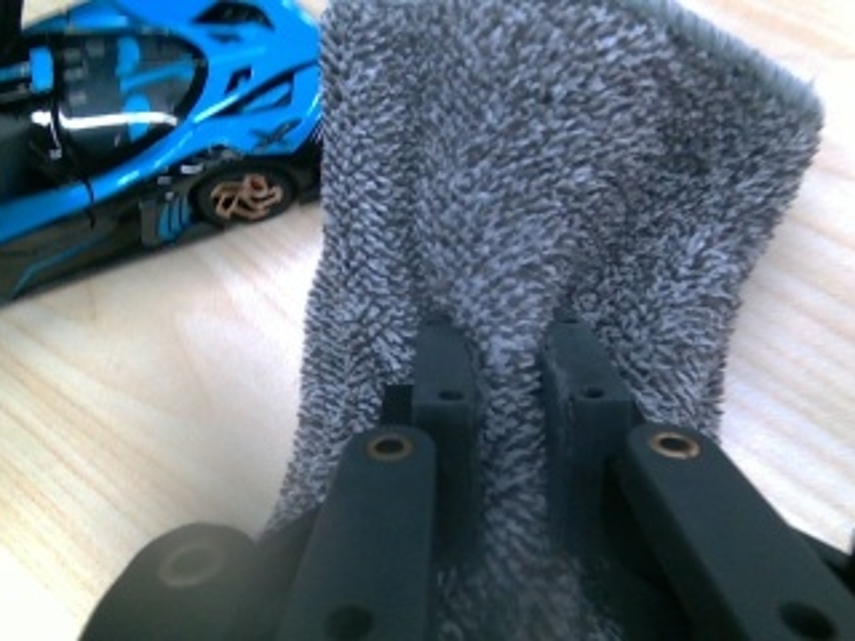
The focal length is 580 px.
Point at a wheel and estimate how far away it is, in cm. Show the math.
Pixel: (247, 193)
Opposite edges: (193, 196), (291, 188)
Size in pixels = sqrt((291 - 193)^2 + (196 - 188)^2) = 98 px
Real size: about 2.2 cm
Distance from the camera = focal length * real size / size in pixels = 580 * 2.2 / 98 = 13.0 cm
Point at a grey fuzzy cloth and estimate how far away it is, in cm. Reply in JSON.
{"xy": [573, 142], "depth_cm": 8.0}
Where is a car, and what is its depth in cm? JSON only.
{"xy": [105, 137], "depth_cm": 13.0}
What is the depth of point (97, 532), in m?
0.127
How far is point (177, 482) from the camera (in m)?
0.129
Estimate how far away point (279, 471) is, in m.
0.128
